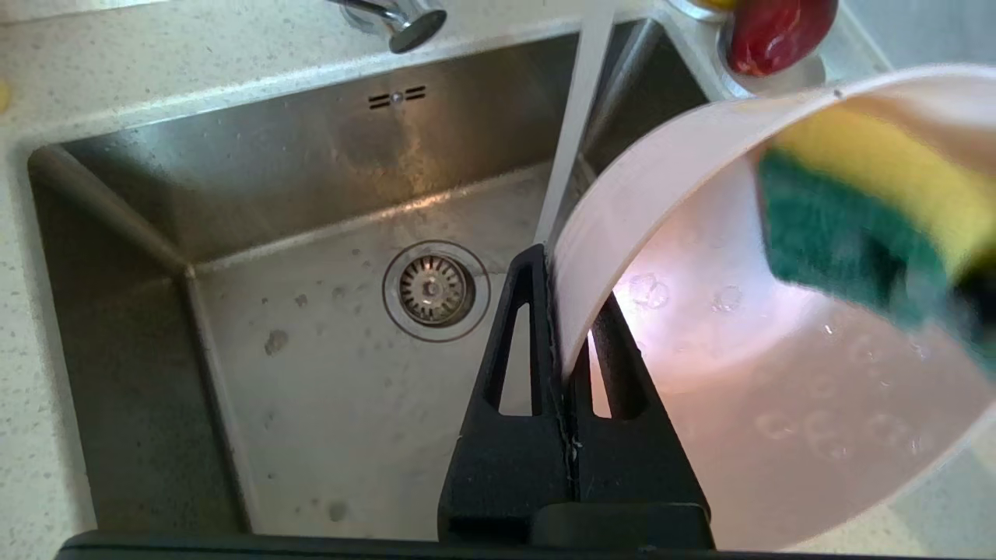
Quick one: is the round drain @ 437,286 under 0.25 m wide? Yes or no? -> Yes
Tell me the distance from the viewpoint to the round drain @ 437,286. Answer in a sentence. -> The range from the camera to the round drain @ 437,286 is 0.574 m.
